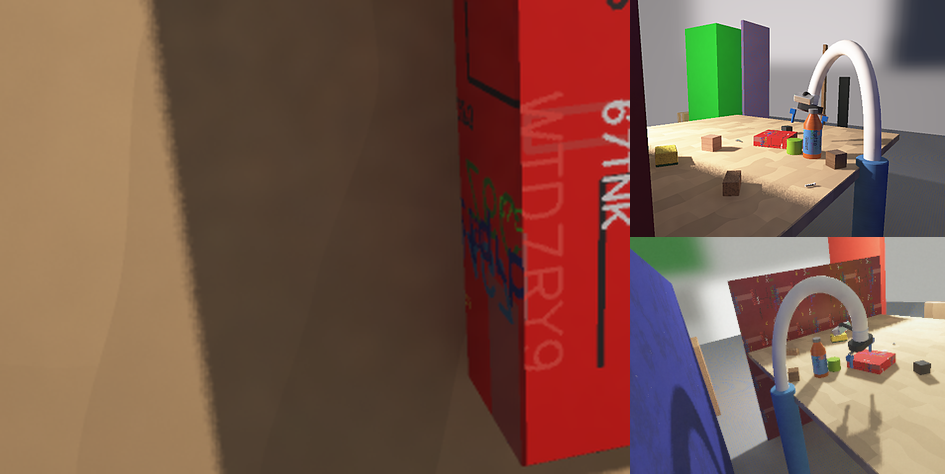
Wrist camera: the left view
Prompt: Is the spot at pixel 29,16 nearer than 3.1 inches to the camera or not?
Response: No.

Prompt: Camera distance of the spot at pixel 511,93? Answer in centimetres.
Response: From the viewpoint of this photo, the spot at pixel 511,93 is 13.7 centimetres away.

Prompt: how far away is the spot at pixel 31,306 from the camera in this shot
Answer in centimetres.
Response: The spot at pixel 31,306 appears at a camera distance of 17.7 centimetres.

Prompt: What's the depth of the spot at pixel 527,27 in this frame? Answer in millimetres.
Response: The estimated depth of the spot at pixel 527,27 from the camera is 131 millimetres.

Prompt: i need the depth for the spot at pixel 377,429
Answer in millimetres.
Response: Measured from the camera, the spot at pixel 377,429 is 200 millimetres away.

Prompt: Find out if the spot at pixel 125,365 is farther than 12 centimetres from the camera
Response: Yes.

